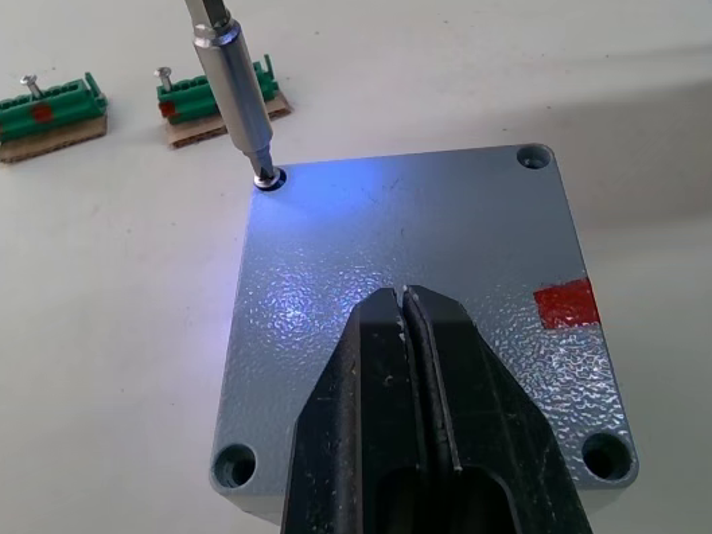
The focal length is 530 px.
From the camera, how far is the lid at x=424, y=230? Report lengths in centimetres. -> Around 11.6 cm.
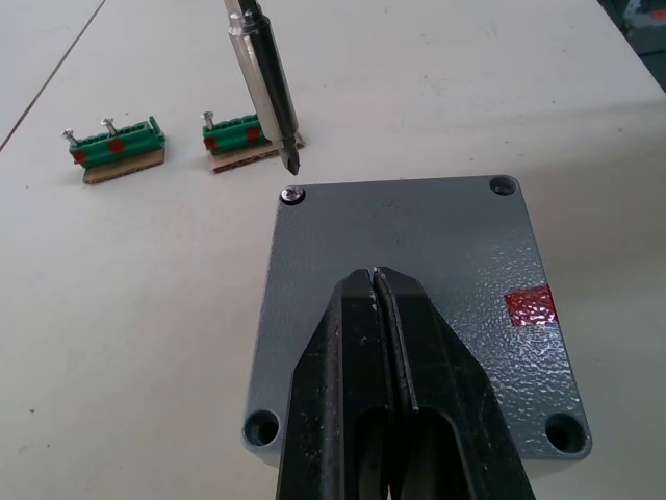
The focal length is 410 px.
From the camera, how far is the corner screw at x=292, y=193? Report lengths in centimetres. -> Around 12.6 cm.
